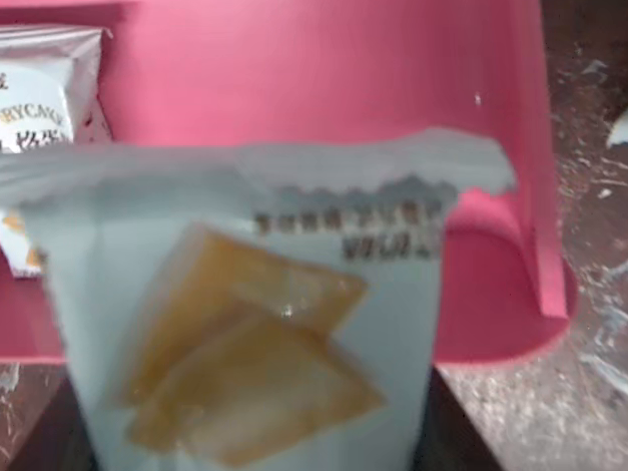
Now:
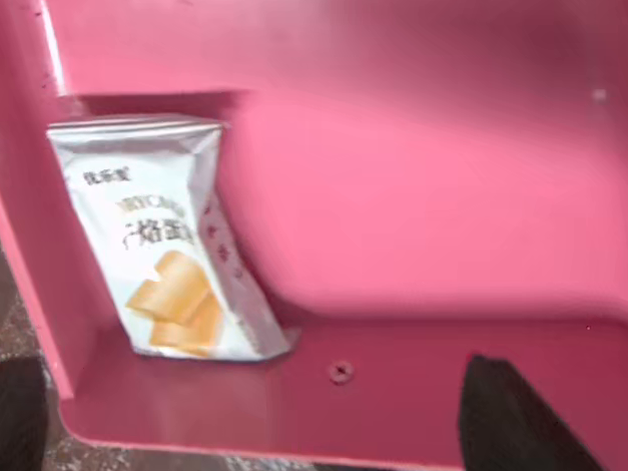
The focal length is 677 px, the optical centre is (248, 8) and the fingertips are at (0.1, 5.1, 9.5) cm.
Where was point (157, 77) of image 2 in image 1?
out of view
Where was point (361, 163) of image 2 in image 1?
[243, 76]
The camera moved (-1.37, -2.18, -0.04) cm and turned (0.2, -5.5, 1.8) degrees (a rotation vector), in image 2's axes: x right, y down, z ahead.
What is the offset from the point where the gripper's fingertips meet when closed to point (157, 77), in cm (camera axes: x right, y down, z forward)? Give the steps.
Match in image 1: out of view, so can't triangulate
Depth by eye: about 19.6 cm
Right of the camera = (x - centre x) * depth / focal length = (157 - 248) * 19.6 / 677 = -2.6 cm
Down from the camera = (y - centre y) * depth / focal length = (77 - 8) * 19.6 / 677 = 2.0 cm
Offset = (right, down, depth) - fingertips = (-2.6, 2.0, 19.6) - (0.1, 5.1, 9.5) = (-2.7, -3.1, 10.1) cm
Between the fingers? no
